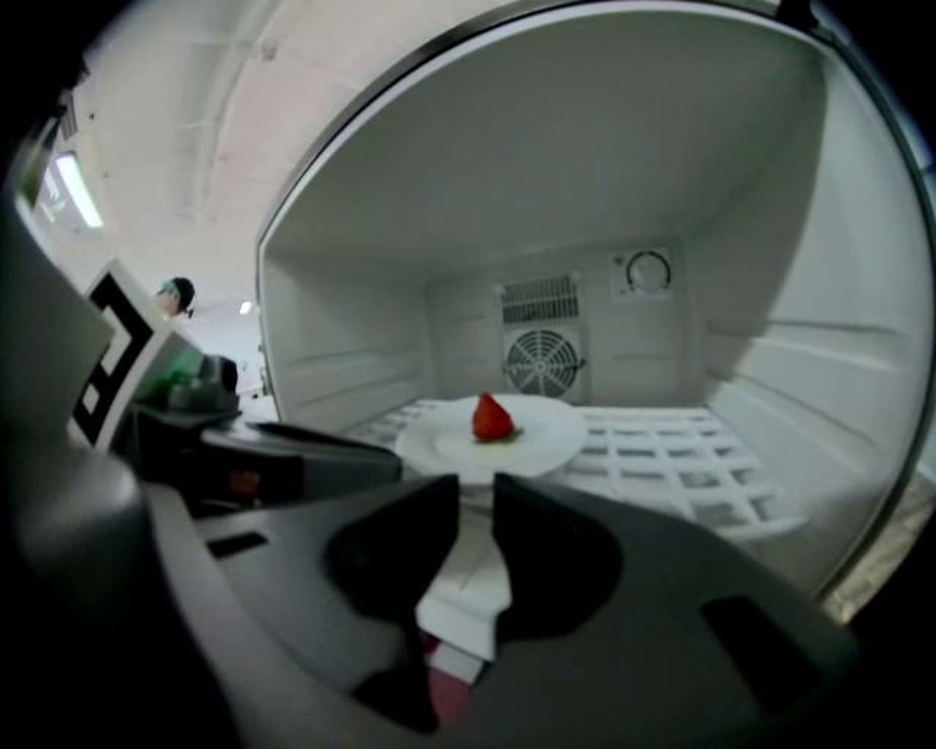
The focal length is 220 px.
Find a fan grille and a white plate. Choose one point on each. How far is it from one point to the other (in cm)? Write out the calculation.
Fan grille: pixel (541, 357), depth ~ 24.2 cm
White plate: pixel (436, 443), depth ~ 17.0 cm
Gap across the image ~ 13.0 cm
Depth gap = 24.2 - 17.0 = 7.2 cm
Total distance = sqrt(gap across the image**2 + depth gap**2) = sqrt(13.0**2 + 7.2**2) = 14.9 cm
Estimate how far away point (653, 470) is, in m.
0.10
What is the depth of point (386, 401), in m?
0.27
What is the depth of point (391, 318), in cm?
27.2
